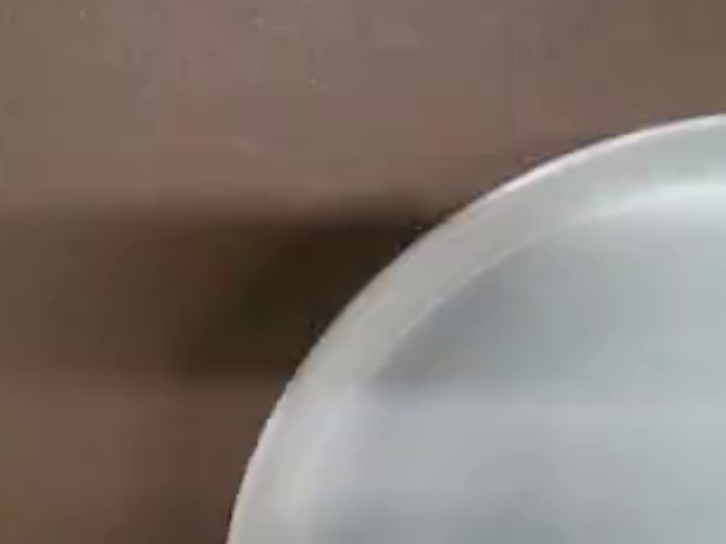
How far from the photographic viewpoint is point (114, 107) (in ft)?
0.510

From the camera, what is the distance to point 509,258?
149 millimetres

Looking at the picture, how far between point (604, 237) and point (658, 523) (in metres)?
0.054

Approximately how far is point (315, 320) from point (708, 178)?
67 mm

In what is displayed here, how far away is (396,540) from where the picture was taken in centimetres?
15.7

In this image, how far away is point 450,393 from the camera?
155 millimetres

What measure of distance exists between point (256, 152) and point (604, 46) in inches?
2.37

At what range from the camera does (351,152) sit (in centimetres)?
15.8

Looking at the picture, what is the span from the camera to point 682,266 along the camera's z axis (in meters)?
0.150

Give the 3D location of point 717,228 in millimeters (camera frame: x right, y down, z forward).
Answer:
(56, -7, 148)

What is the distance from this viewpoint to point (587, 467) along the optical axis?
15.9 centimetres

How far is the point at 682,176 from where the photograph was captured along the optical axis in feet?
0.471

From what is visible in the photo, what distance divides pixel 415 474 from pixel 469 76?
0.068m

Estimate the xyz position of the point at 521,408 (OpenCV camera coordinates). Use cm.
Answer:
(2.7, 2.3, 15.7)

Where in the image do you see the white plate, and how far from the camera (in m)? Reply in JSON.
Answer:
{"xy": [686, 488], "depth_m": 0.161}
